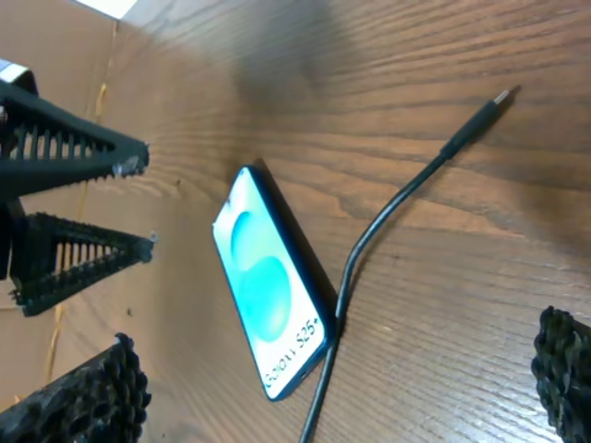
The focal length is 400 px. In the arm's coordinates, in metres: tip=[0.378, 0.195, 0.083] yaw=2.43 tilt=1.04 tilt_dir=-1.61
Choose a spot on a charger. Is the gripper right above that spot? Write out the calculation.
Charger: at (368, 231)
Where the gripper would land: (501, 359)
Gap right in the picture ≈ -0.057 m
Gap up in the picture ≈ 0.062 m
Picture right, in the arm's axes = (cos(yaw), sin(yaw)) = (cos(2.43), sin(2.43)) = (-0.757, 0.653)
Picture up, in the arm's axes = (-sin(yaw), cos(yaw)) = (-0.653, -0.757)
Move = gap right * picture right + gap up * picture up = -0.057 * (-0.757, 0.653) + 0.062 * (-0.653, -0.757) = (0.003, -0.084) m
New position = tip + move = (0.378, 0.195) + (0.003, -0.084) = (0.381, 0.111) m
Distance to move = sqrt(0.003^2 + (-0.084)^2) = 0.084 m
Lined up (within 0.02 m)? 0.084 >= 0.02, so no
